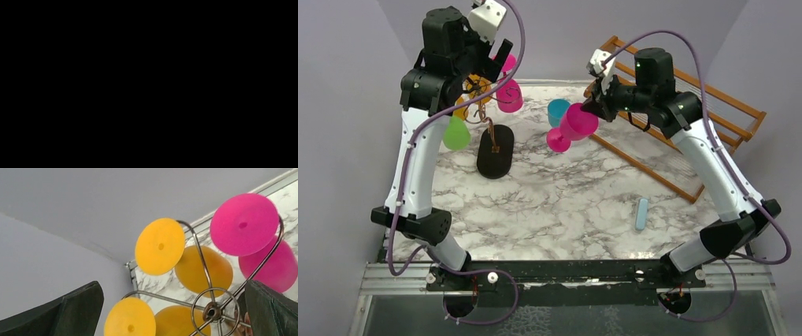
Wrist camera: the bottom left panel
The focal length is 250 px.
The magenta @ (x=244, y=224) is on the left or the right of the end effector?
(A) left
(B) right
B
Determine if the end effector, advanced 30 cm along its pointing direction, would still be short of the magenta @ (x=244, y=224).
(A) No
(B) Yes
A
